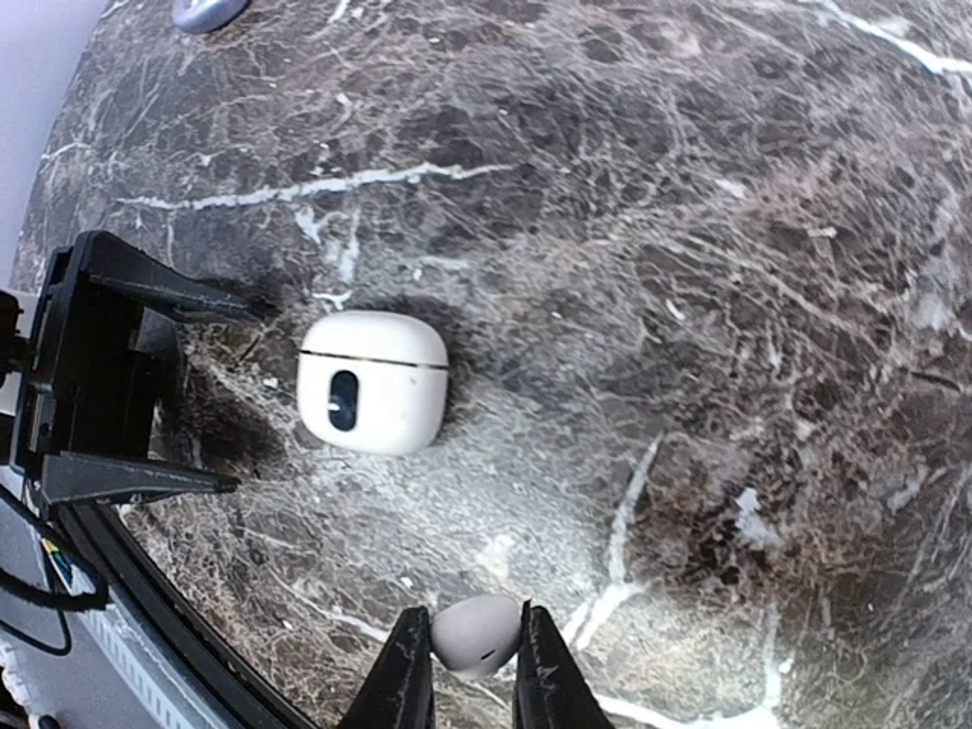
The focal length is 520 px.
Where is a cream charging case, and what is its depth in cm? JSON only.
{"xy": [372, 371], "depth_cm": 15.2}
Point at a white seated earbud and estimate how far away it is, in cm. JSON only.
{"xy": [477, 631], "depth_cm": 8.2}
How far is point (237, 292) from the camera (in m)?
0.21
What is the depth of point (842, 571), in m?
0.11
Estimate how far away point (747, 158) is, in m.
0.13
